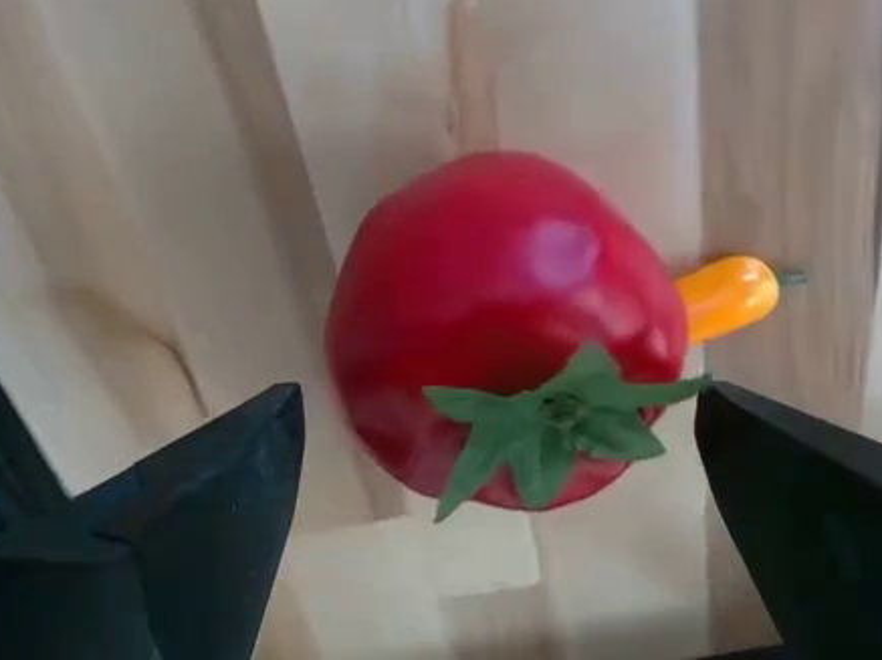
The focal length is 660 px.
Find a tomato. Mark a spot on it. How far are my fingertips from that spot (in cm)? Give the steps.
Where the fingertips would meet: pixel (513, 411), depth ≈ 10.9 cm
Tomato: pixel (503, 287), depth ≈ 10.1 cm
Forward = object depth − fingertip depth = 10.1 − 10.9 = -0.8 cm
Right of the fingertips ≈ -0.2 cm
Down from the fingertips ≈ -2.0 cm
Straight-line distance = √(forward² + right² + down²) = √((-0.8)² + (-0.2)² + (-2.0)²) = 2.2 cm
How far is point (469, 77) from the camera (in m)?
0.138
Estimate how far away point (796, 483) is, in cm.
8.1
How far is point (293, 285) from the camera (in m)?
0.159
